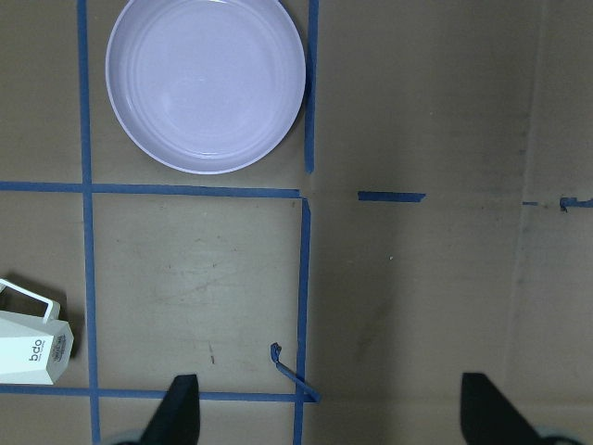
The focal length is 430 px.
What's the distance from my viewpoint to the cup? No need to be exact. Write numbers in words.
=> forty-three centimetres
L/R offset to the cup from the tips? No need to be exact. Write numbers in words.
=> twenty-nine centimetres left
